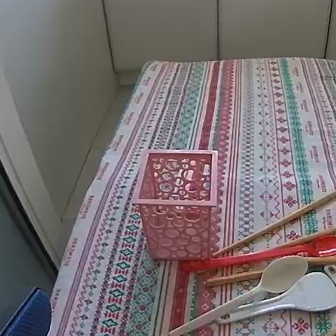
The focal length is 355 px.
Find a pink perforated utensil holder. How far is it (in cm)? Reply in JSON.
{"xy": [179, 205], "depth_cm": 32.2}
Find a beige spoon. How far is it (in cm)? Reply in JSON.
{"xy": [280, 277], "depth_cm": 36.6}
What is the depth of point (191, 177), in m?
0.392
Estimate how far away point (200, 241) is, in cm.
36.5
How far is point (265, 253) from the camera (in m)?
0.390
